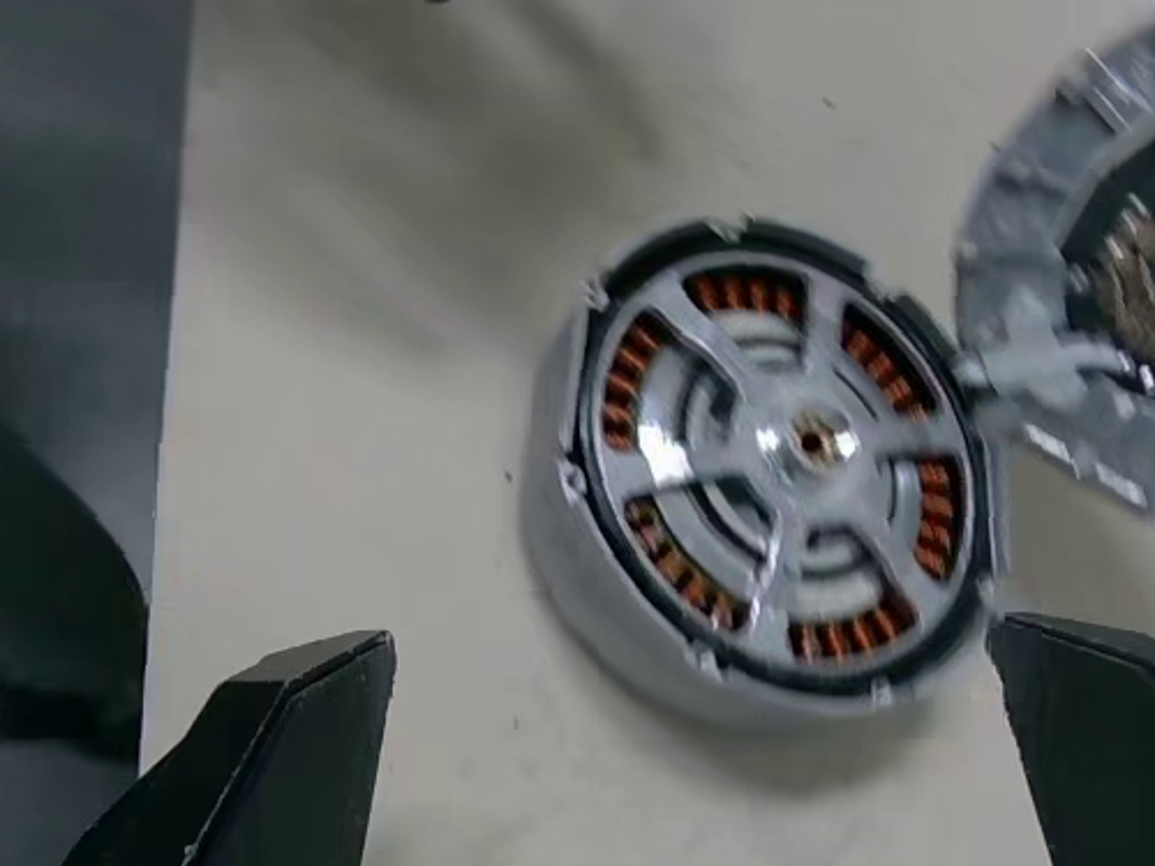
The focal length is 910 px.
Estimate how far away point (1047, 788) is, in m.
0.09
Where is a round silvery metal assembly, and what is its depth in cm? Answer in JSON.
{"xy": [761, 490], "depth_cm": 15.4}
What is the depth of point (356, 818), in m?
0.09
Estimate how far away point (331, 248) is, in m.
0.17
